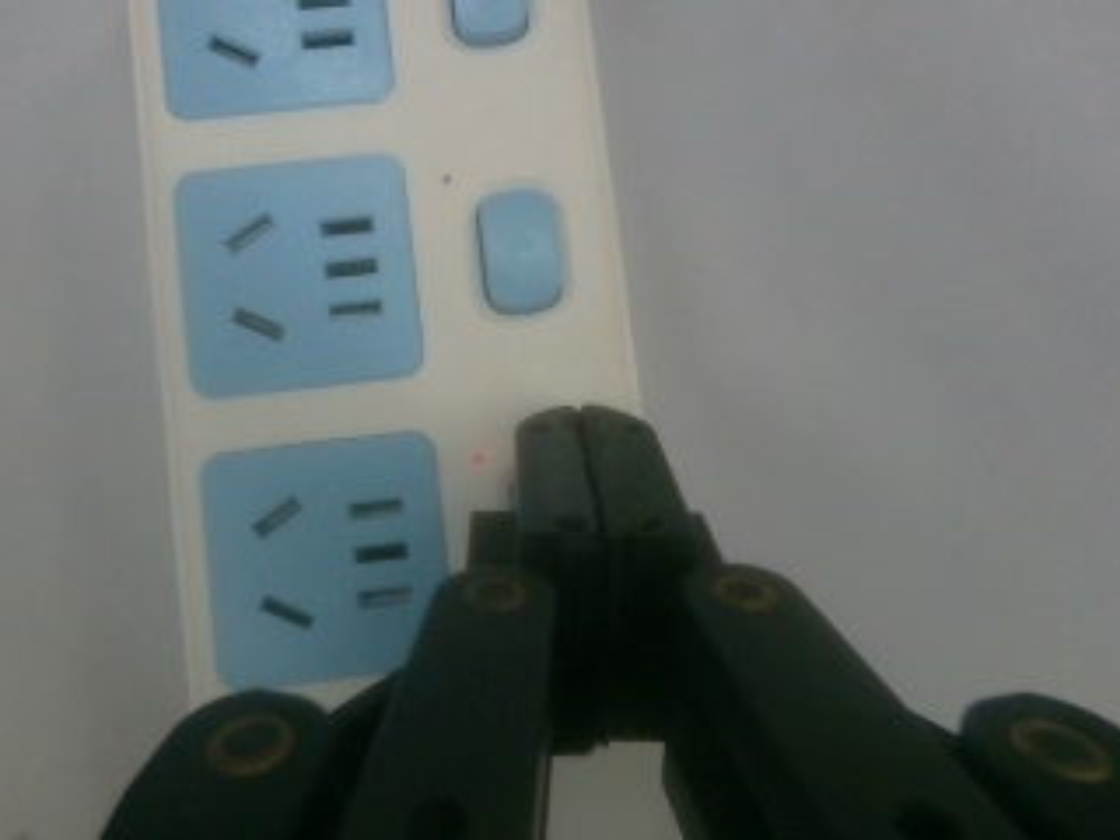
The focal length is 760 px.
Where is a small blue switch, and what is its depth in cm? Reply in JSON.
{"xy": [519, 222], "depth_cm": 11.4}
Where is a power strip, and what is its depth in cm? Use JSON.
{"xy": [390, 274], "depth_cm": 11.3}
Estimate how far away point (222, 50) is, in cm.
11.5
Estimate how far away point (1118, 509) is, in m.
0.15
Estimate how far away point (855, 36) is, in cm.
15.1
